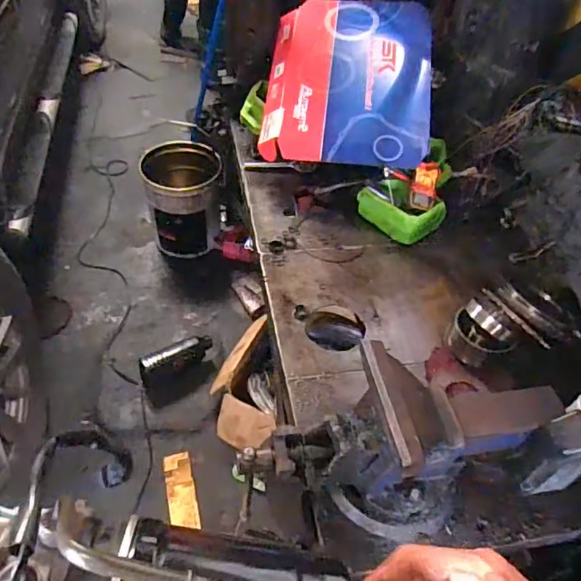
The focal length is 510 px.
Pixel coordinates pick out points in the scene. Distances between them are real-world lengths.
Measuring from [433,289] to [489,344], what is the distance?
0.776 ft

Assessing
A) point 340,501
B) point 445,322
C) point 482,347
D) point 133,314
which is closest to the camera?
point 340,501

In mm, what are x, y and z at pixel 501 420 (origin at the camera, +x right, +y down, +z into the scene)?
(359, 222, 868)

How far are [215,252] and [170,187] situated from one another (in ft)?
1.20

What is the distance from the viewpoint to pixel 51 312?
1.77 metres

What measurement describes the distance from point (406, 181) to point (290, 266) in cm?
38.7

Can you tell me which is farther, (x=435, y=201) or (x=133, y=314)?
(x=133, y=314)

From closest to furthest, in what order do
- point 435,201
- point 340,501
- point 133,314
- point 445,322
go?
point 340,501
point 445,322
point 435,201
point 133,314

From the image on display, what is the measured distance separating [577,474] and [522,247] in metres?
0.60

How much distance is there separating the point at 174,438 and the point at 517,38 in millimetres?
1472

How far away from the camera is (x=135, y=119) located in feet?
8.83

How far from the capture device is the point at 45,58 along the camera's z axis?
2.27 m

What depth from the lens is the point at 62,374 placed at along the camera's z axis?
1620 mm

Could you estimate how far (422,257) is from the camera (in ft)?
4.41

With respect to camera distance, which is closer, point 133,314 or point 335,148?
point 335,148

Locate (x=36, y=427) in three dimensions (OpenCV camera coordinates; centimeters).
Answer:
(-73.8, 39.8, 149.2)

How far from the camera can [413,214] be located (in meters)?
1.30

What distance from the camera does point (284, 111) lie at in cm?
141.2

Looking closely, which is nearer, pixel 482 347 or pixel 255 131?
pixel 482 347

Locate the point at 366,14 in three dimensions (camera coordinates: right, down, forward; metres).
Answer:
(0.232, -0.841, 1.542)

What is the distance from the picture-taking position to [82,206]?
217.4 centimetres

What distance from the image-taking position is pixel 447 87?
1.65 m

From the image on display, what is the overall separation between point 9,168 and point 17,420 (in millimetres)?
838
